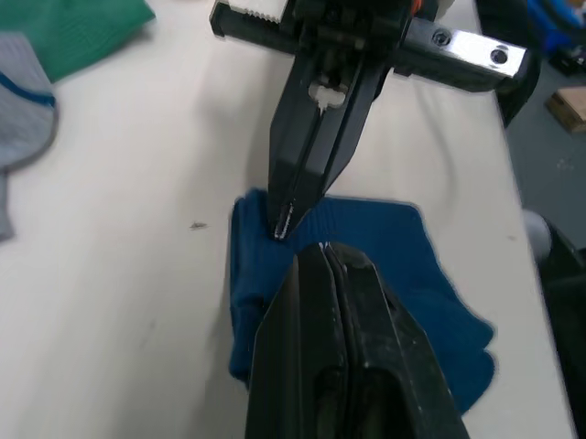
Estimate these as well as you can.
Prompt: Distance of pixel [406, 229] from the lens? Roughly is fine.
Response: 16 centimetres from the camera.

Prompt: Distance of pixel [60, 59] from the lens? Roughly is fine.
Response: 19 centimetres from the camera.

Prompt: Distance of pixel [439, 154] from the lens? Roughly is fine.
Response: 21 centimetres from the camera.

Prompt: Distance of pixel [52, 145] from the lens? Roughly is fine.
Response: 17 centimetres from the camera.

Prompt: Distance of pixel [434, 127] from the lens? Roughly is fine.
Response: 22 centimetres from the camera.

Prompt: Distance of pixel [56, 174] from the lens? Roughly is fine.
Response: 16 centimetres from the camera.

